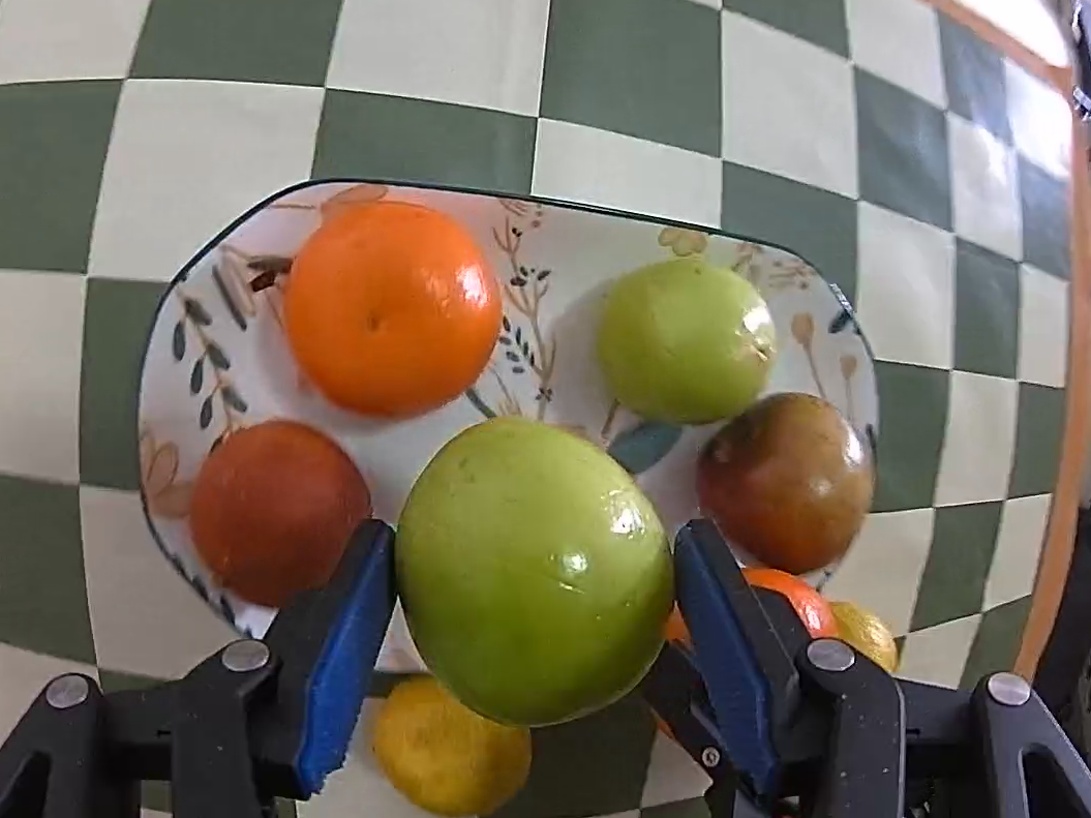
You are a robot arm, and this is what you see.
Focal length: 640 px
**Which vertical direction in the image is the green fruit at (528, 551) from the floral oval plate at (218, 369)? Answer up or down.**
down

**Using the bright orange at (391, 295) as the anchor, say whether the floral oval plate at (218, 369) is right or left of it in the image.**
left

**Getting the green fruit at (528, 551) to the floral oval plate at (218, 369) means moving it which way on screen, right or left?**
left

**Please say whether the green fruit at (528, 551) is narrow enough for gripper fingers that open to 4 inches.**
yes

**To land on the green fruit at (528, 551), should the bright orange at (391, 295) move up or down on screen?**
down

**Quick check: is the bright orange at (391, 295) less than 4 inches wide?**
yes

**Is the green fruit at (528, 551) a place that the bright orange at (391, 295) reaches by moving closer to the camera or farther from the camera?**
closer

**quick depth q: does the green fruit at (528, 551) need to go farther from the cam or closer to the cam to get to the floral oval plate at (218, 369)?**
farther

